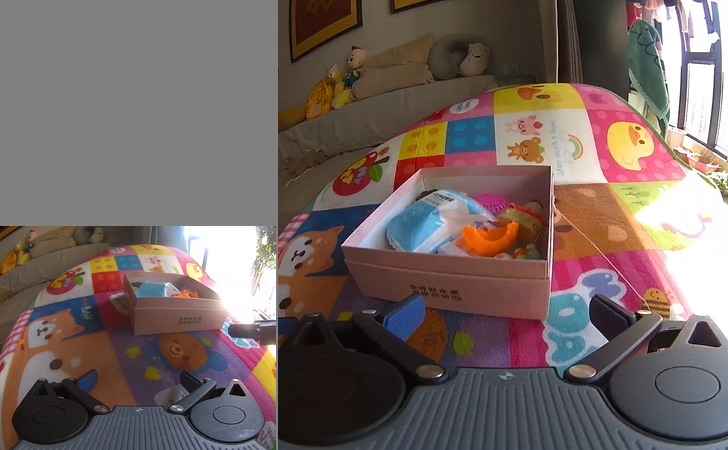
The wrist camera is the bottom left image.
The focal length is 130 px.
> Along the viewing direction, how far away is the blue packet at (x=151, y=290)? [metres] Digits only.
0.237
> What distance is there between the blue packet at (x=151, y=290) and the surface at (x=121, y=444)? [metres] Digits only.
0.244
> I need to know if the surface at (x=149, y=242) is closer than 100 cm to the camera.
yep
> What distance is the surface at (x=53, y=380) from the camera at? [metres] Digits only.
0.138
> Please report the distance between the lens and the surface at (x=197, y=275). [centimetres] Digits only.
53.6
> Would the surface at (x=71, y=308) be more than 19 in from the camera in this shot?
nope
